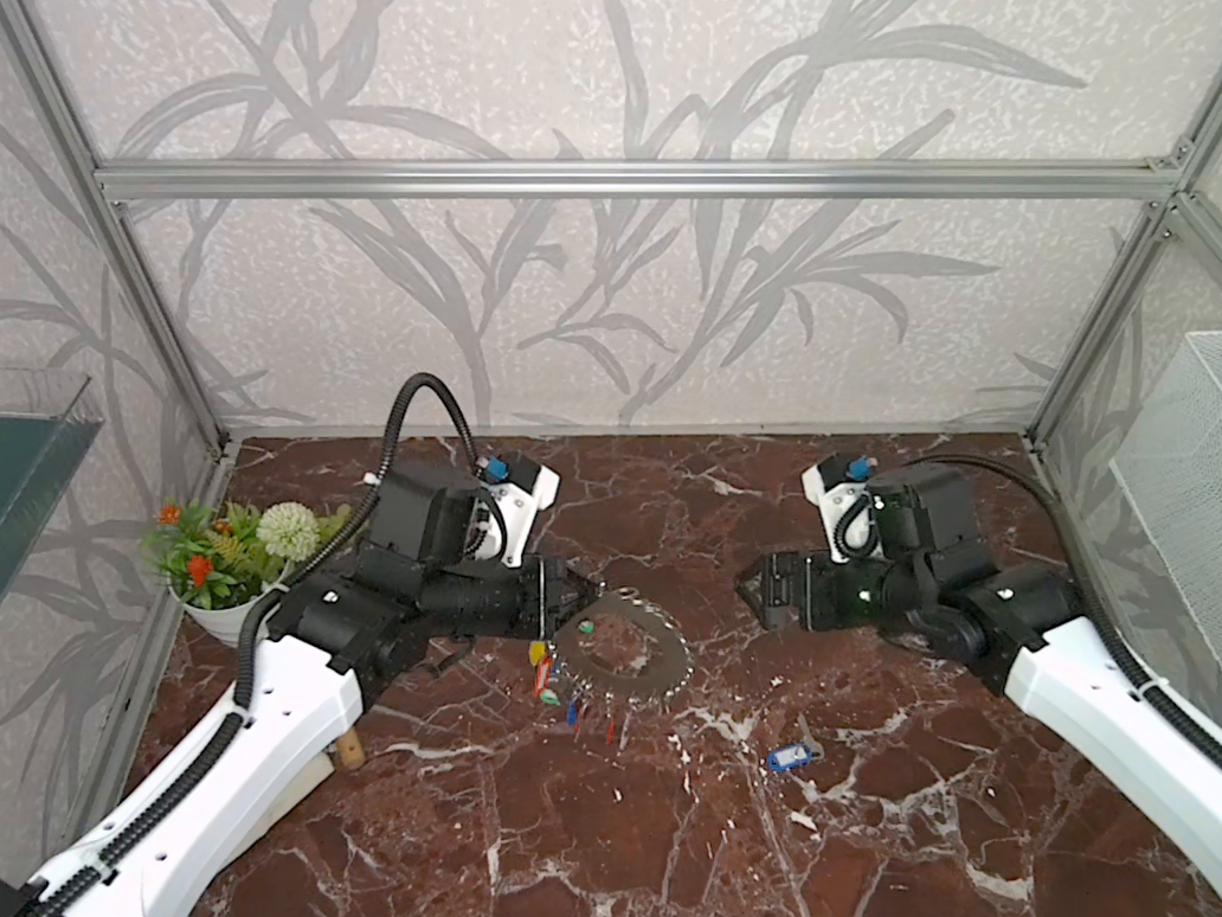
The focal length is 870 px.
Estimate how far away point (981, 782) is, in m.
0.92
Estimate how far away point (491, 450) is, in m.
1.23
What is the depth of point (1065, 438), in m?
1.25
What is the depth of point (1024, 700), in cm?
55.0
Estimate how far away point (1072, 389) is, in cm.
119.9
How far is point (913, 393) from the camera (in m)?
1.26
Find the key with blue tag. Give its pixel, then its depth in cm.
(798, 755), 92.7 cm
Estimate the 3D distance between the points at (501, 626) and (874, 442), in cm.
76.5
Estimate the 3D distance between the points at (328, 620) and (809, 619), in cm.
37.9
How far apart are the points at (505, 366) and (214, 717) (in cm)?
79.1
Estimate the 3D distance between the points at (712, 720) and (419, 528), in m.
0.51
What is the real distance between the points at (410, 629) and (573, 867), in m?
0.42
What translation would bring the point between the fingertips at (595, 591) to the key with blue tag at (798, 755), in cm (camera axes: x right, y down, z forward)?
21.7, 19.0, 17.2
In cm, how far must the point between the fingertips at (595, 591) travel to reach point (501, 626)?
11.6
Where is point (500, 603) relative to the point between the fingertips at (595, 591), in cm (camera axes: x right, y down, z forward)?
-7.2, 0.0, -9.9
